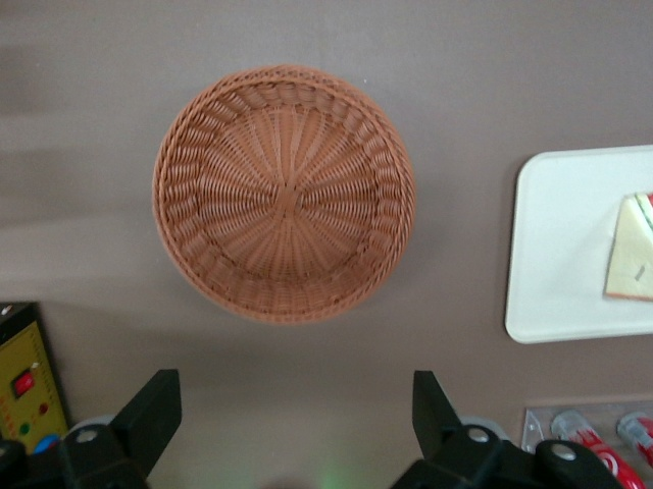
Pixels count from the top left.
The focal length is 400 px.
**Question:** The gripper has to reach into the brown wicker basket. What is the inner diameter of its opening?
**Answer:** 277 mm

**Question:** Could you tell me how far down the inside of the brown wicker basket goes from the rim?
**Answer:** 45 mm

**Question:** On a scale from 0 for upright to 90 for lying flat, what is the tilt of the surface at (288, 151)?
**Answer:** 88 deg

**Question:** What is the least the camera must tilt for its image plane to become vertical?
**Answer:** 72 deg

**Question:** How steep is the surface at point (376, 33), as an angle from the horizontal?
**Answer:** 0 deg

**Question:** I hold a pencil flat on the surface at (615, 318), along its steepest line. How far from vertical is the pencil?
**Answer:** 89 deg

